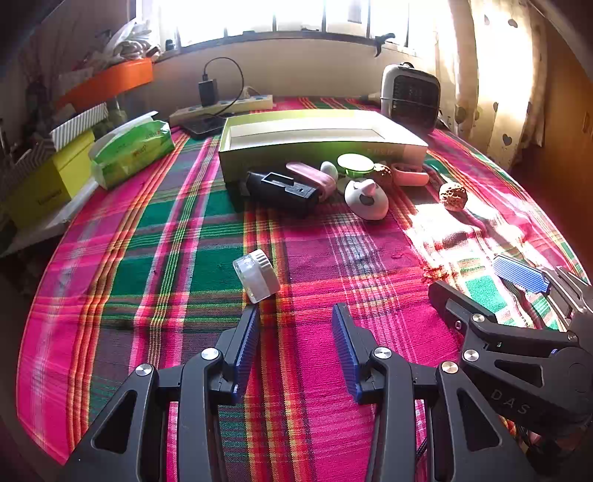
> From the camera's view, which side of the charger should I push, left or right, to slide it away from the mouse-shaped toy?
Right
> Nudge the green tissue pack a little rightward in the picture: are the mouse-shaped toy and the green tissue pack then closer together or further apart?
Closer together
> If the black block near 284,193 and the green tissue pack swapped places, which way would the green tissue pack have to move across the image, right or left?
Right
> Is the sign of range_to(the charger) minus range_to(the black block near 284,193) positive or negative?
Positive
